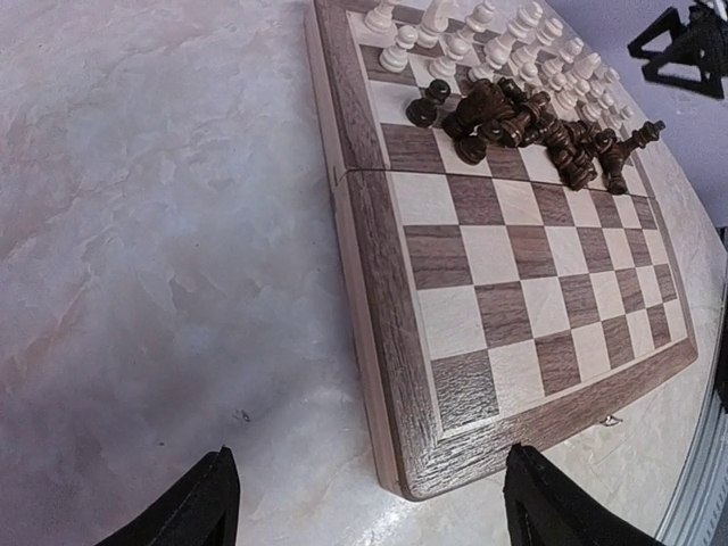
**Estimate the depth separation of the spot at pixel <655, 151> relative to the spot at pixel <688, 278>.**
approx. 56 mm

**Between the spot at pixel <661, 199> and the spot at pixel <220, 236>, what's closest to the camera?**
the spot at pixel <220, 236>

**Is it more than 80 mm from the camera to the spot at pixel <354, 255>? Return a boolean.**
true

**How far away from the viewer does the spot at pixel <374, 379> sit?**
approx. 157 mm

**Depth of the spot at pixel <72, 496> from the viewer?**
approx. 114 mm

